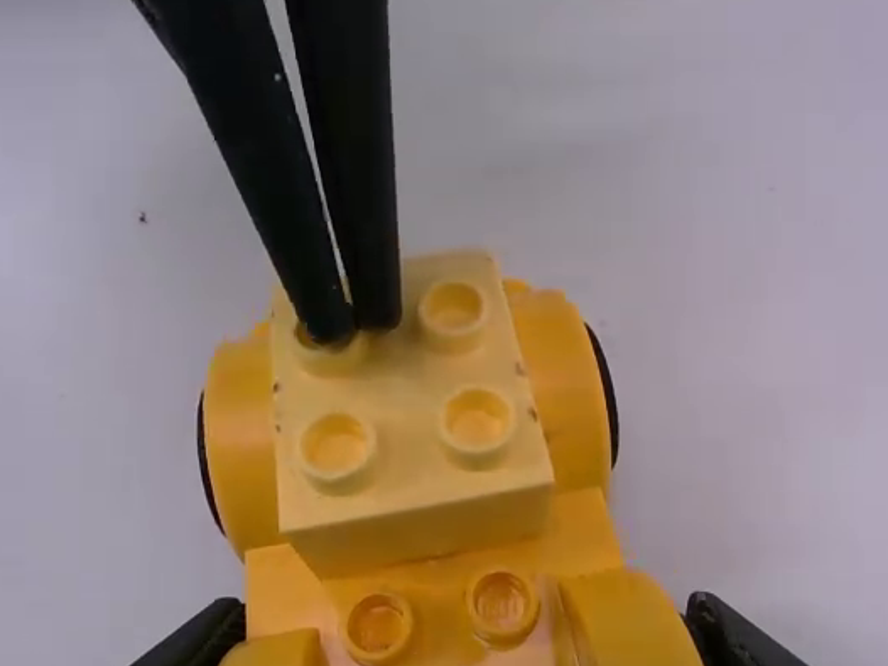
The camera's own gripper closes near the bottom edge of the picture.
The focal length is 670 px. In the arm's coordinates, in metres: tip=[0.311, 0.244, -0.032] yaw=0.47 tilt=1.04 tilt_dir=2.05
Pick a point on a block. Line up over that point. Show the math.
Block: pixel (411, 443)
Spot straight below the gripper: (464, 634)
Offset right in the picture: about -0.005 m
Offset up in the picture: about 0.015 m
Picture right, in the arm's axes = (cos(yaw), sin(yaw)) = (cos(0.47), sin(0.47)) = (0.892, 0.453)
Picture up, in the arm's axes = (-sin(yaw), cos(yaw)) = (-0.453, 0.892)
Move = offset right * picture right + offset up * picture up = -0.005 * (0.892, 0.453) + 0.015 * (-0.453, 0.892) = (-0.011, 0.011) m
Goal = tip + move = (0.311, 0.244) + (-0.011, 0.011) = (0.300, 0.255) m
Distance to move = sqrt((-0.011)^2 + 0.011^2) = 0.016 m
Lined up before the move (within 0.02 m)? 0.016 < 0.02, so yes
